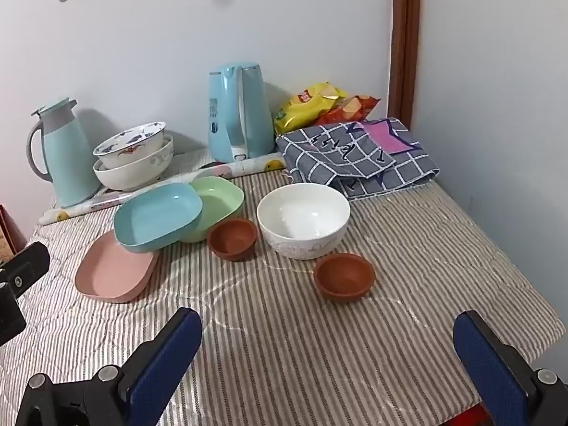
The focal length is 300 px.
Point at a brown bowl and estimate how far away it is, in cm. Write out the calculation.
Pixel: (344, 277)
Endpoints: (314, 277), (375, 277)
Size in the image = 375 - 314 = 61 px
True size: about 7.2 cm
Depth = focal length * true size / size in the image = 300 * 7.2 / 61 = 35.4 cm
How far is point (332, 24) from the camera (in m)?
0.615
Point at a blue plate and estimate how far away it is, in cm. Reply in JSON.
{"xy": [152, 220], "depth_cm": 40.7}
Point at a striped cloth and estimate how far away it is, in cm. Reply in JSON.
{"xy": [296, 383], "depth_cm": 26.9}
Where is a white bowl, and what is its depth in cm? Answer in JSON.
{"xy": [302, 218], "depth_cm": 43.5}
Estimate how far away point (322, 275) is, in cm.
35.4
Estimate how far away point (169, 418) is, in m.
0.224
